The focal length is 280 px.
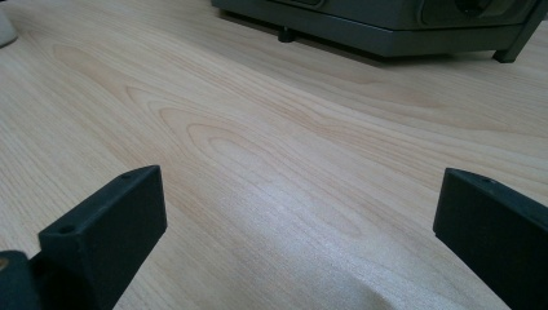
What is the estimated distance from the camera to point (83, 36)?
35.0cm

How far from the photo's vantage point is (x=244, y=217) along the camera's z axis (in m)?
0.15

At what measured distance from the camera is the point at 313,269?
0.13 meters

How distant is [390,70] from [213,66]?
0.593 feet

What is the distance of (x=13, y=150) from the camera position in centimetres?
19.1

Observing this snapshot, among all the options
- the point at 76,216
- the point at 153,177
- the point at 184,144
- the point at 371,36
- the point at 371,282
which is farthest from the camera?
the point at 371,36

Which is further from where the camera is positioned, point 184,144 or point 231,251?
point 184,144

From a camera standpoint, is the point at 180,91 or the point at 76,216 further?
the point at 180,91

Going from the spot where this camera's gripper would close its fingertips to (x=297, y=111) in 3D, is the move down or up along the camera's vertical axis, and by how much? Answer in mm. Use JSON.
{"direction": "up", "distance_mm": 41}

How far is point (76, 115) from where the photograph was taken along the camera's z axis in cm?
22.1

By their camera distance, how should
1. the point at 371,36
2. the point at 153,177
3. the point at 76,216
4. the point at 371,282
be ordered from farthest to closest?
1. the point at 371,36
2. the point at 371,282
3. the point at 153,177
4. the point at 76,216

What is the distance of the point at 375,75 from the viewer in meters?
0.28

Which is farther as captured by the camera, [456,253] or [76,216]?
[456,253]

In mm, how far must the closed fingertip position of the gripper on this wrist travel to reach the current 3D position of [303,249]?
48

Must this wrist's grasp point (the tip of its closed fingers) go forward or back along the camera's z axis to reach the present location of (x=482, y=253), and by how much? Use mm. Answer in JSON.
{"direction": "back", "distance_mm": 36}

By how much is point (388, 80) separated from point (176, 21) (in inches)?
12.07

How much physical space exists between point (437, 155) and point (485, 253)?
0.423 ft

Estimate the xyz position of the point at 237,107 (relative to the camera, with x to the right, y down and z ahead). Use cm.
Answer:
(-3.0, -3.8, 23.1)

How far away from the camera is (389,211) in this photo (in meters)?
0.16

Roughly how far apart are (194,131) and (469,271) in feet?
0.60

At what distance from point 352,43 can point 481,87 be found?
12.8cm

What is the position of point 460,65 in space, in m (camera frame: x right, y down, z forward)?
(0.198, -0.095, 0.295)

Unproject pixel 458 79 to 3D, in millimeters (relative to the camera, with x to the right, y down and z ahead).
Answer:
(180, -74, 272)

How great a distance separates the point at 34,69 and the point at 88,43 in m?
0.07

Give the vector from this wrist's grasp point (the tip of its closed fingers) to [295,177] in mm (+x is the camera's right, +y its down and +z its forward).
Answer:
(4, 7, 61)

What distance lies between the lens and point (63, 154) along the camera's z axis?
0.19 meters

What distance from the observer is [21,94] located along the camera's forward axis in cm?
24.4
